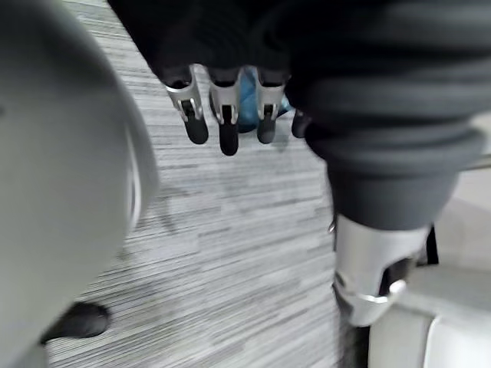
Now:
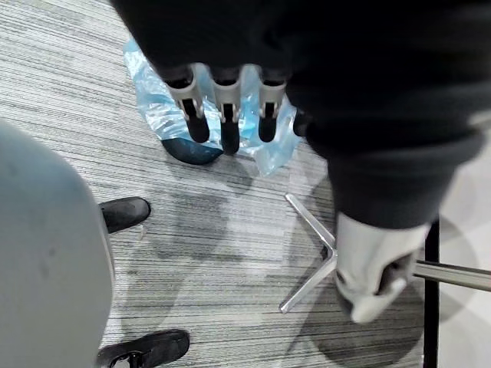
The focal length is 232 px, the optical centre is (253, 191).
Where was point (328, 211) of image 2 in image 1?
hidden
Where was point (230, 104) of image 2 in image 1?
on the gripper
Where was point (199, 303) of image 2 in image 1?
[272, 245]
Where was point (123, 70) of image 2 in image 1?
hidden
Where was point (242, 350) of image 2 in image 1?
[307, 271]
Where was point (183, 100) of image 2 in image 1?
on the gripper
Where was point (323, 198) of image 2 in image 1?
hidden
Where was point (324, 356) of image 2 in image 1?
hidden
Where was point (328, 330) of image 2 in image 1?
hidden
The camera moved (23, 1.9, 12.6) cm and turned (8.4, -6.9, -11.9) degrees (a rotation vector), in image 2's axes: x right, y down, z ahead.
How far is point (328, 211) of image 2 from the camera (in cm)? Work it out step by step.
Match in image 1: hidden, so can't triangulate
Estimated depth ≈ 74.9 cm
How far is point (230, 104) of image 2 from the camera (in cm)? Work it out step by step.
Match in image 1: it moves with the camera, so can't triangulate
Estimated depth ≈ 13.8 cm
